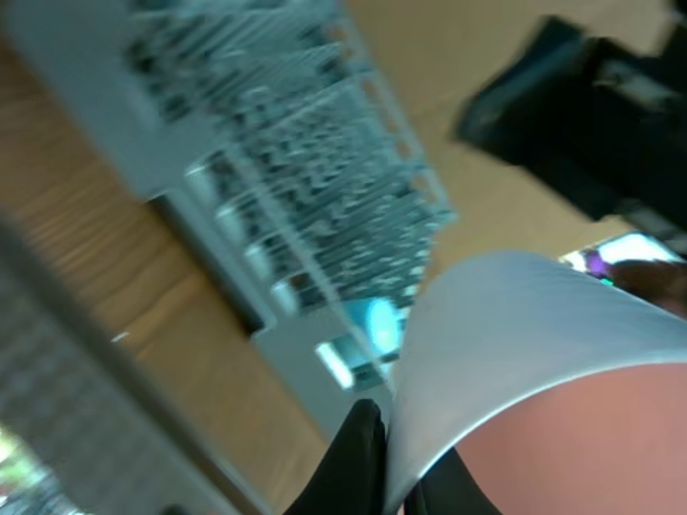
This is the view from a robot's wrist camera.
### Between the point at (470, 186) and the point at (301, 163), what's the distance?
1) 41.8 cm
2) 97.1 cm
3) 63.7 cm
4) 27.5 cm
1

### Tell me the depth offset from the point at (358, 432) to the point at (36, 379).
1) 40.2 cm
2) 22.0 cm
2

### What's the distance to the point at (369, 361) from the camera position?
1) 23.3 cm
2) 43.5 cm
2

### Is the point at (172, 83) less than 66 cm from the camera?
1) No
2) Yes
2

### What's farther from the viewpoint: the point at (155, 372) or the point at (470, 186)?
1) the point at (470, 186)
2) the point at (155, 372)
1

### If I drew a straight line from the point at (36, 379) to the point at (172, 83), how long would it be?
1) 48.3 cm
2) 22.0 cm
2

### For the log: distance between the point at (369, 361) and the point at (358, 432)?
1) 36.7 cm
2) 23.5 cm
1

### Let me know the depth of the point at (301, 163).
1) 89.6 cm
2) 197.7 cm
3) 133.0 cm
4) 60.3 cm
4

